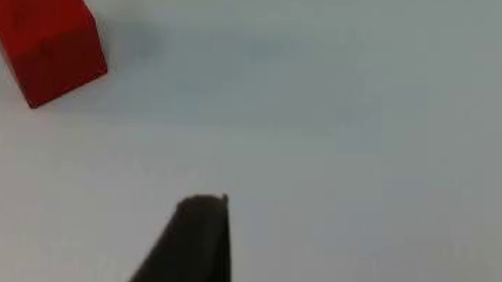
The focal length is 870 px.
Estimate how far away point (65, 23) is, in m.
0.469
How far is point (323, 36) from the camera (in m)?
0.517
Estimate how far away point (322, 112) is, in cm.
48.1
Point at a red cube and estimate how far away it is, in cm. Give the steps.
Pixel: (40, 19)
Opposite edges: (4, 54), (90, 13)
Apparent size = √((90 − 4)² + (54 − 13)²) = 95 px
Physical size ≈ 4.9 cm
Distance from the camera = focal length × physical size ÷ apparent size = 870 × 4.9 ÷ 95 = 44.9 cm
